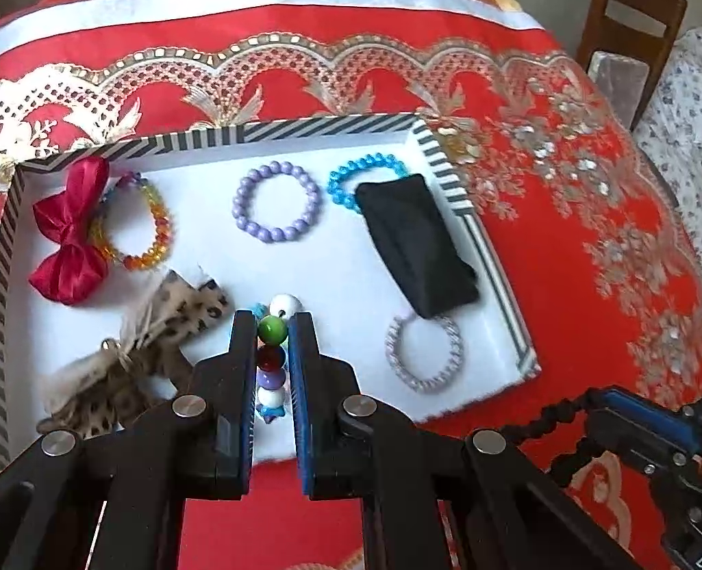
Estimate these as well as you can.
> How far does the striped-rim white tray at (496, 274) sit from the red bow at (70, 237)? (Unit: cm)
28.8
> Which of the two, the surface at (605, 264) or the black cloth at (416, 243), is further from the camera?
surface at (605, 264)
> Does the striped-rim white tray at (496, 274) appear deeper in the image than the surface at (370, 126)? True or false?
false
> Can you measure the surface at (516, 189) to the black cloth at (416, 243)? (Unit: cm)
15.7
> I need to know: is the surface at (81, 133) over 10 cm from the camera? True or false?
true
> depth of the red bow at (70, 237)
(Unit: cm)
23.1
